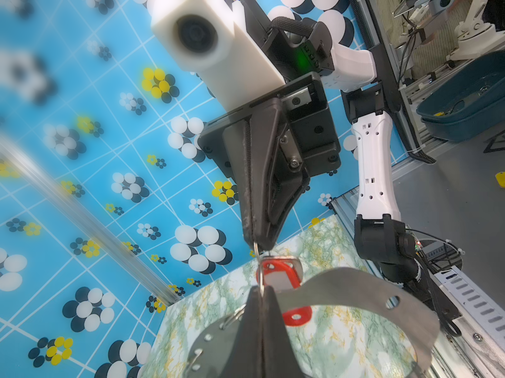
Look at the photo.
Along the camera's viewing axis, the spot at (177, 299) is 889 millimetres out.
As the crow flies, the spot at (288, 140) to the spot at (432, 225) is 477 millimetres.
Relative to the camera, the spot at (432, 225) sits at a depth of 442 millimetres.
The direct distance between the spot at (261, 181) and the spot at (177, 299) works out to 929 millimetres.
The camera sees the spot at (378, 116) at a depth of 376 millimetres.
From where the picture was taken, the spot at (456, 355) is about 305 millimetres away.
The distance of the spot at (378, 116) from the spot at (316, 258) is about 349 millimetres.
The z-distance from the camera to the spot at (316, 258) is 554 millimetres.
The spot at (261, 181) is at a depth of 115 millimetres.
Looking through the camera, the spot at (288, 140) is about 147 millimetres away.
